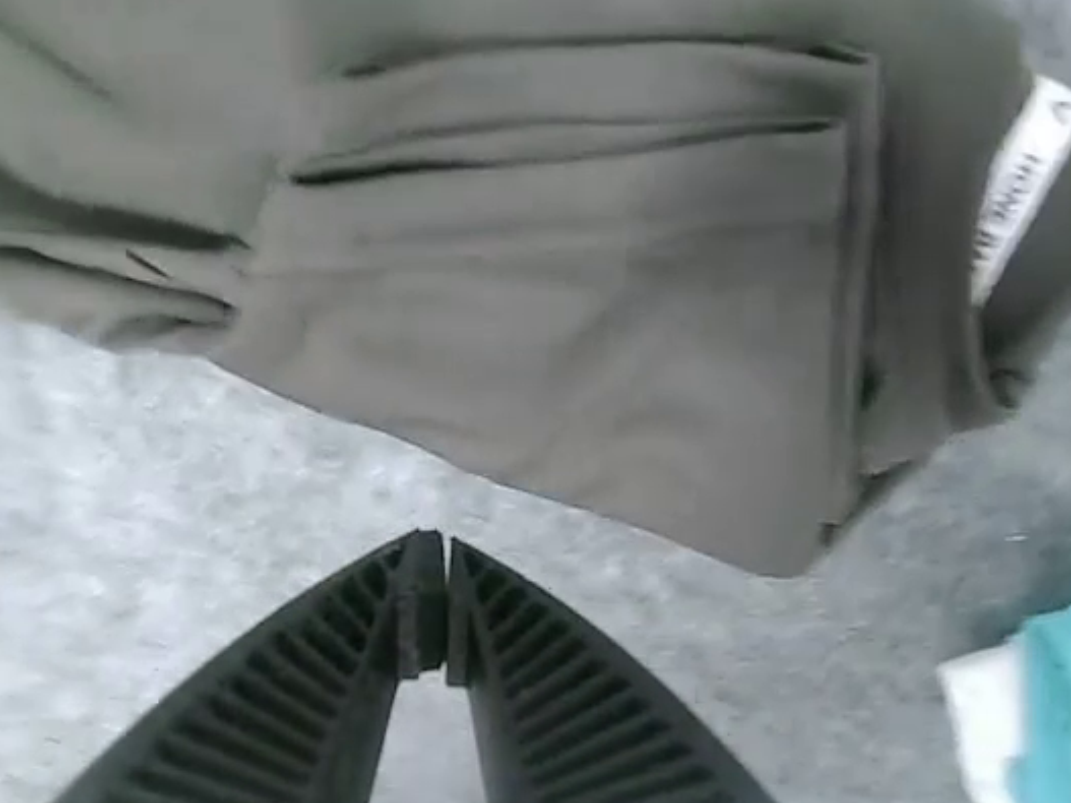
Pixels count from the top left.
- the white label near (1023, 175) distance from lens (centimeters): 18.8
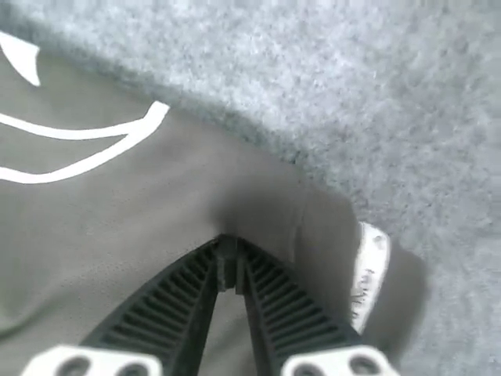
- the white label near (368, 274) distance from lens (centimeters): 13.9
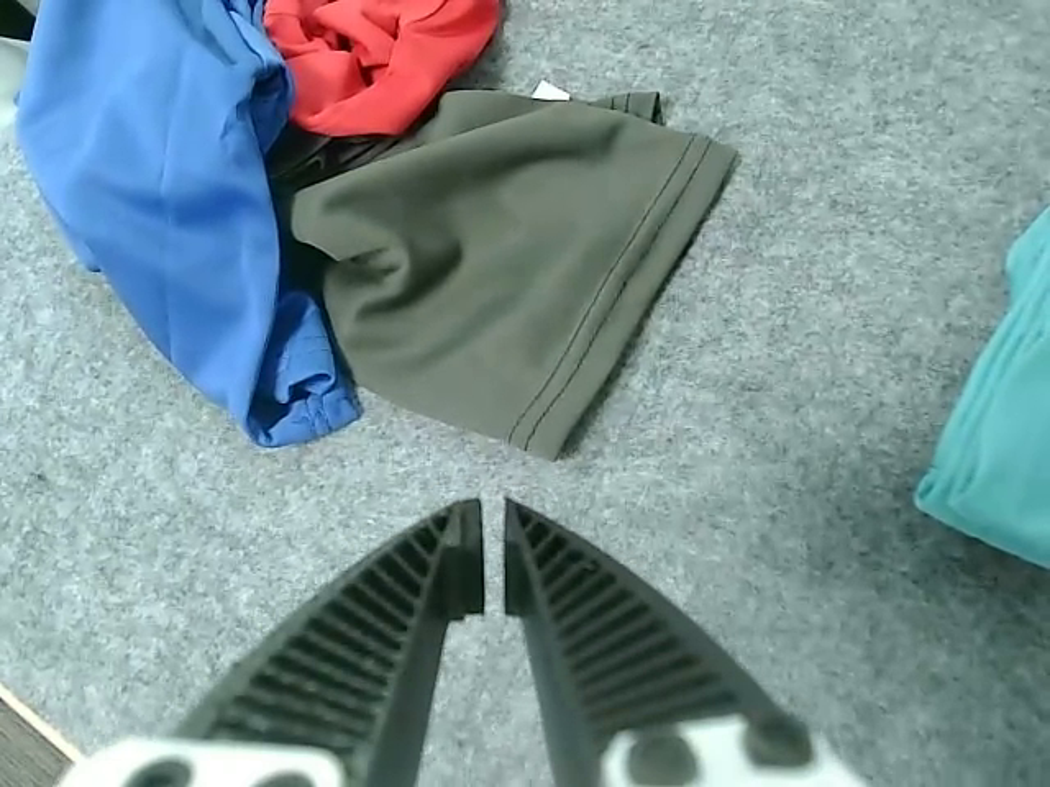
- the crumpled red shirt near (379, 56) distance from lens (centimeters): 30.3
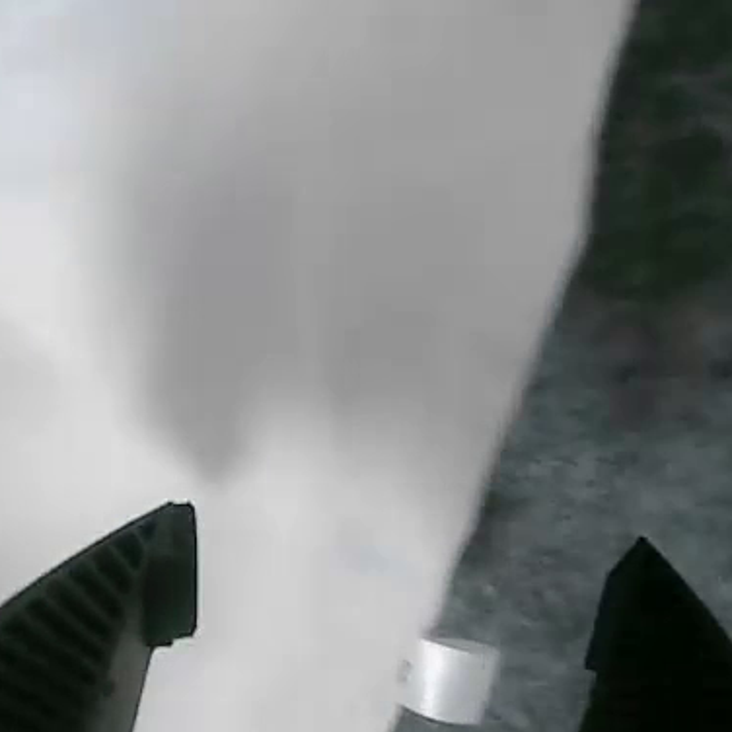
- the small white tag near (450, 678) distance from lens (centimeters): 15.5
